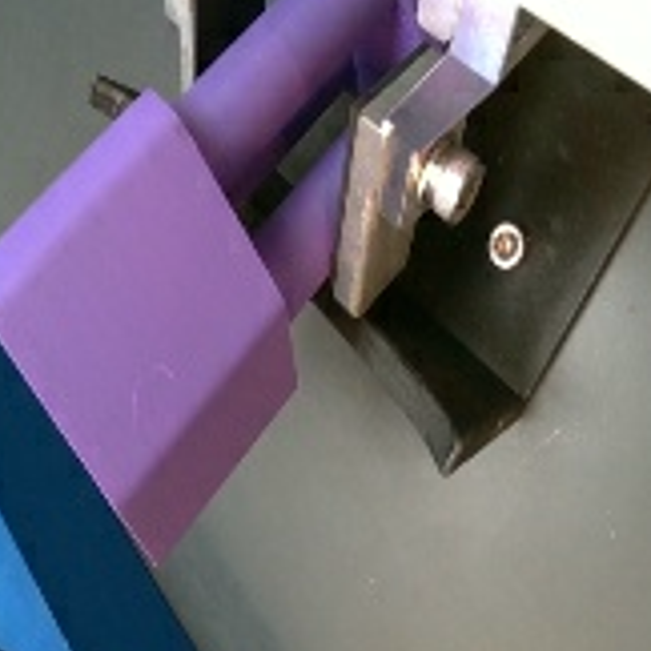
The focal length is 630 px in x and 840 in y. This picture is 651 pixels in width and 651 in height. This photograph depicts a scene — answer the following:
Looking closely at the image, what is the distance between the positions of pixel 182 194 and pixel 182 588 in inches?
6.66

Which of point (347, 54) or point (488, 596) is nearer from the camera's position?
point (347, 54)

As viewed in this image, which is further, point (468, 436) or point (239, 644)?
point (239, 644)

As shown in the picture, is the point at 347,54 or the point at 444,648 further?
the point at 444,648

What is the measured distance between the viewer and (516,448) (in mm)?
193

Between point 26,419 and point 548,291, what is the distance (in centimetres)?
21.3

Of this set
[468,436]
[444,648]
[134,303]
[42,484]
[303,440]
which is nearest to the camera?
[134,303]

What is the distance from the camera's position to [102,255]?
10.7 centimetres

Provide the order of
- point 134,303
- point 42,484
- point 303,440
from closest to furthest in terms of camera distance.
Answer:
point 134,303, point 303,440, point 42,484

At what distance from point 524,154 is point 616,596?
9.5cm

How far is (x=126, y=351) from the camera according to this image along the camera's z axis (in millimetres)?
103

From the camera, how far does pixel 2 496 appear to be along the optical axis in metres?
0.229

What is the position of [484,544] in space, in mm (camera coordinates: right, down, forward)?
(47, 50, 197)

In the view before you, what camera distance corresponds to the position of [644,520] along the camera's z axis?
0.586ft

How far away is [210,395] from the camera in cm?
11.2

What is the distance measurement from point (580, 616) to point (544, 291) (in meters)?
0.070

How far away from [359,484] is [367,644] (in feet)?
0.133

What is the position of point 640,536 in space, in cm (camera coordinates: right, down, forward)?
(8.4, 4.2, 17.9)

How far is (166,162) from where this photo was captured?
0.113 meters

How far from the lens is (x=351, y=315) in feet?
0.495

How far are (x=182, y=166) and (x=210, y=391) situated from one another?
0.104 ft

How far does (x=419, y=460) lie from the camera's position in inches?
8.08

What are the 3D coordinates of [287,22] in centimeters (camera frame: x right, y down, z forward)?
(-0.8, -4.9, 13.6)
